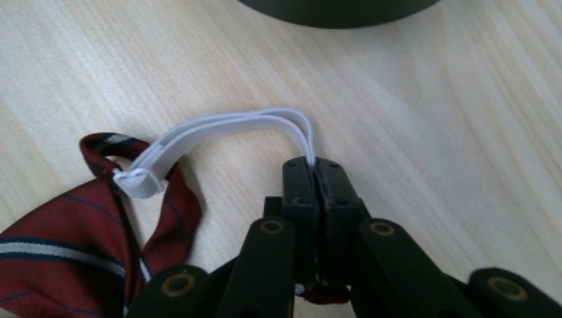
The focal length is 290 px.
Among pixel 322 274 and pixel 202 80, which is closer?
pixel 322 274

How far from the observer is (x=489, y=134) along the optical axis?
113mm

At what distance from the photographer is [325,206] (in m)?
0.07

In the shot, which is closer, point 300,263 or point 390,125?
point 300,263

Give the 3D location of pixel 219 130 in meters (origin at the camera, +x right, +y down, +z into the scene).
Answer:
(-0.023, -0.011, 0.108)

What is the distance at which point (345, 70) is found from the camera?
0.368 ft

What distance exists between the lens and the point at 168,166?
86 mm

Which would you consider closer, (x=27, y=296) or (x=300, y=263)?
(x=300, y=263)

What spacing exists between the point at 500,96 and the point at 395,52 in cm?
4.5

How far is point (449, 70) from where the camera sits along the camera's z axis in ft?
0.37

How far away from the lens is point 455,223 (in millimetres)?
111

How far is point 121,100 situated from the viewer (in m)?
0.11

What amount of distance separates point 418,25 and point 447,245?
0.09 meters

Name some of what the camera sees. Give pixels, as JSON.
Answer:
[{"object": "bow tie", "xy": [65, 244]}]

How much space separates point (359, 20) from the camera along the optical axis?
0.346 feet

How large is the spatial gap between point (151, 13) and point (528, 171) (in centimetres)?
16.0

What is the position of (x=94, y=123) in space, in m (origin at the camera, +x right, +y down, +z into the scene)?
(-0.072, -0.013, 0.110)

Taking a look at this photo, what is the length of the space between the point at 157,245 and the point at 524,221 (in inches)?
5.52
